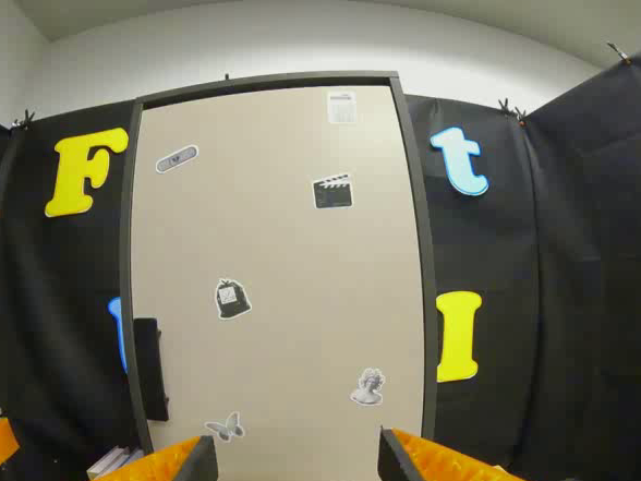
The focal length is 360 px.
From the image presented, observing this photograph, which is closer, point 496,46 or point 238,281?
point 238,281

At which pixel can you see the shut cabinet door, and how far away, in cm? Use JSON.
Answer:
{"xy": [277, 313], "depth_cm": 37.5}

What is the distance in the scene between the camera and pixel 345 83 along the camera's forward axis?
443 mm

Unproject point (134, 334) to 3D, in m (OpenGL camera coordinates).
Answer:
(-0.211, -0.117, -0.342)

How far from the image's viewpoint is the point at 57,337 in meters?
0.740

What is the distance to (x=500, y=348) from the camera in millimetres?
915

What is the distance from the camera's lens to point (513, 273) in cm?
96.0

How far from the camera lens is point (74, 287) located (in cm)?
78.7

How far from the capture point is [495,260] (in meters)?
0.963

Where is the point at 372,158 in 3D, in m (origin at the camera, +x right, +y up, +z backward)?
(0.063, 0.111, -0.405)

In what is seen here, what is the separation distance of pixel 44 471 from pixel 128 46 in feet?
5.975

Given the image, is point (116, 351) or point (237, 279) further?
point (116, 351)

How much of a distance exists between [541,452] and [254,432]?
1.051 metres

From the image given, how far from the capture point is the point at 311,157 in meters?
0.409

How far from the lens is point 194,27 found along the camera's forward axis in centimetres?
112.3

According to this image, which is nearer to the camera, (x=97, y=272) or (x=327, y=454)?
(x=327, y=454)

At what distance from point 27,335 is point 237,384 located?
0.845 m

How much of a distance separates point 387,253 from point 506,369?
842 millimetres
